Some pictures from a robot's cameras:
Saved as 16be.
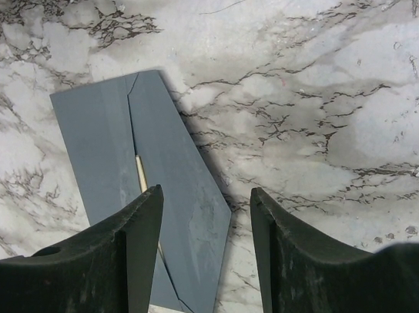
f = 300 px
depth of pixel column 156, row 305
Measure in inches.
11.9 inches
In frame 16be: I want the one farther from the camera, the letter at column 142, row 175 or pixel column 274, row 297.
the letter at column 142, row 175
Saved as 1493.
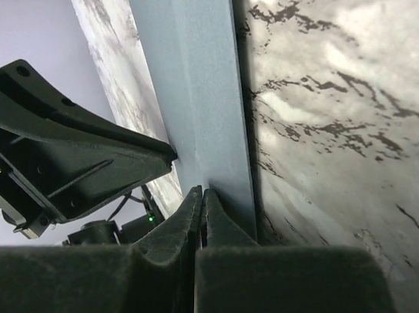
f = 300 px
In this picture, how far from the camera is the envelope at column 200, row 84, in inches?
4.3 inches
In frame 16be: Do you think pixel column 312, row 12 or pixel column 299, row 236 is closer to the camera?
pixel column 299, row 236
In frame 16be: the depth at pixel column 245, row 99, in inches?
7.9 inches
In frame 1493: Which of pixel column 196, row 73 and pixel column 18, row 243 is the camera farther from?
pixel column 18, row 243
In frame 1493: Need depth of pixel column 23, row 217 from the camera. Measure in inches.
7.5 inches
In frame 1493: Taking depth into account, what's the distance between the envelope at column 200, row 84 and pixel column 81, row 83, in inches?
23.9 inches
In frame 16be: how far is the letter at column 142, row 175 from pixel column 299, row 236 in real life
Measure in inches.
7.5 inches
